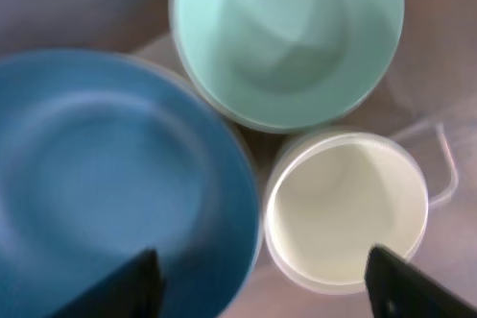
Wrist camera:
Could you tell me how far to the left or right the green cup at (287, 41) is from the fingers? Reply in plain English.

1.4 centimeters right or so.

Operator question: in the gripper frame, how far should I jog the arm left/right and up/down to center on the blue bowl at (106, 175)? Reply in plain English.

To line the gripper up with the blue bowl at (106, 175) in its own frame, it should move 11.9 centimeters left and 4.3 centimeters down.

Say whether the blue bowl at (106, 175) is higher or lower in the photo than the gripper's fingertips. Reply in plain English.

In the photo, the blue bowl at (106, 175) appears higher than the gripper's fingertips.

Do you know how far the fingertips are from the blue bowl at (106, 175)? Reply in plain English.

Around 18.0 centimeters, I'd say.

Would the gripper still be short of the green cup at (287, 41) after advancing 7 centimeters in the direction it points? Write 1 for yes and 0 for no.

1

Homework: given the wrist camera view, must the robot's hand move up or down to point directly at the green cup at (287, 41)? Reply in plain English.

Go up to aim at the green cup at (287, 41).

